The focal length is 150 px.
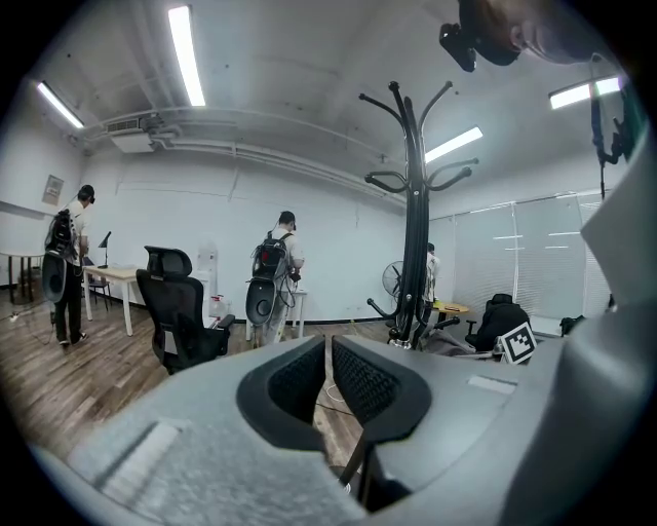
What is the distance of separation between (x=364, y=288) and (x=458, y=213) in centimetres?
248.9

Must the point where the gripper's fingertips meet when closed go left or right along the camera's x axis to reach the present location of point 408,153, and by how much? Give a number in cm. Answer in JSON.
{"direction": "right", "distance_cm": 21.2}

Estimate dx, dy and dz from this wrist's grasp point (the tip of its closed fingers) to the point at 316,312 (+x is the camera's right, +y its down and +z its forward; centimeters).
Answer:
(-21.9, 97.7, 280.9)

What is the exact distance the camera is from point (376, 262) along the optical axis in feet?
11.316

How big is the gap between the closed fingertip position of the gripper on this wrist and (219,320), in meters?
2.726

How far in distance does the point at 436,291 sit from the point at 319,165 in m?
3.184

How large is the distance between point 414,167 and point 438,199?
3.570m

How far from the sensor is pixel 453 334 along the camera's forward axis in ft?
6.768

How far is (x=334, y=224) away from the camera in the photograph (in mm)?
3083

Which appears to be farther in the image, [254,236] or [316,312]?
[316,312]

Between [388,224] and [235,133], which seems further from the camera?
[388,224]

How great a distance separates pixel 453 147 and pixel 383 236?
7.646ft

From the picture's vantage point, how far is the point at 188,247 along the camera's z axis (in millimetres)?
2093

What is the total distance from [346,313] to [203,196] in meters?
3.563

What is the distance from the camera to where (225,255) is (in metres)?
2.347

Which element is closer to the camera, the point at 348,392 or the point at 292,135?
the point at 348,392

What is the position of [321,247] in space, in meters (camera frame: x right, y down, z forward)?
(-0.111, -0.253, 2.975)

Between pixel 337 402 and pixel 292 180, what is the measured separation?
132.13 inches

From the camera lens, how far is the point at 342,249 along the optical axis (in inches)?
123.41

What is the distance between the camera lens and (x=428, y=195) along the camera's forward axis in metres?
0.338

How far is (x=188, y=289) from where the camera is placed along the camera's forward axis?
2.194 feet

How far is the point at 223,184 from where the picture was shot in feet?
7.574

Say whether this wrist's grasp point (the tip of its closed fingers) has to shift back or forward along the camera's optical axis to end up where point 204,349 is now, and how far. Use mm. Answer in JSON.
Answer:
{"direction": "forward", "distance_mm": 655}

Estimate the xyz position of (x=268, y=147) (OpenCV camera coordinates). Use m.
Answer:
(-1.068, -2.041, 2.336)

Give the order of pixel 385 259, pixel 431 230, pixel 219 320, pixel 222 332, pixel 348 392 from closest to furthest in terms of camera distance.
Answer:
pixel 348 392
pixel 222 332
pixel 219 320
pixel 431 230
pixel 385 259

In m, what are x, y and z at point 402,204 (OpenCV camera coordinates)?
(1.771, -1.298, 3.315)

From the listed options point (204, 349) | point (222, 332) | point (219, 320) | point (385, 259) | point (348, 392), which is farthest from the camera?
point (385, 259)
